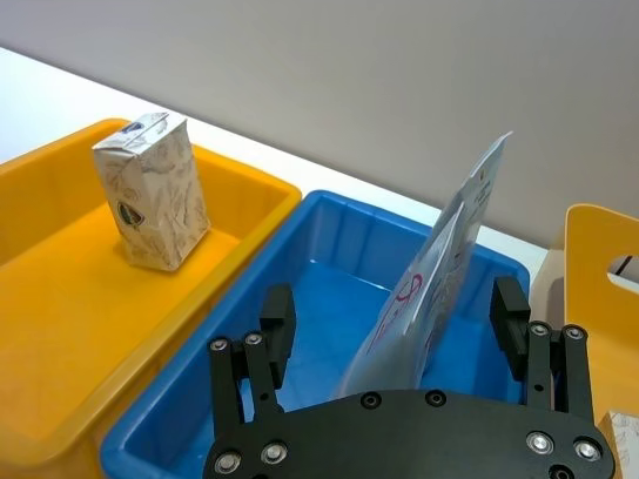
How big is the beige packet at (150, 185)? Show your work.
True size ≈ 10.9 cm
Edges: (135, 119), (170, 272)
Apparent size = √((170 − 135)² + (272 − 119)²) = 157 px
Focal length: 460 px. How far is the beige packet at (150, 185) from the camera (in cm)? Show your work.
Distance from the camera = focal length × true size ÷ apparent size = 460 × 10.9 ÷ 157 = 31.9 cm
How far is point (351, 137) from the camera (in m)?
0.52
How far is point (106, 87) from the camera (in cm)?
55.2
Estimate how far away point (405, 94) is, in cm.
47.0
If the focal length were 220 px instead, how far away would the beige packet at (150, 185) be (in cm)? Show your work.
Distance from the camera = focal length × true size ÷ apparent size = 220 × 10.9 ÷ 157 = 15.3 cm
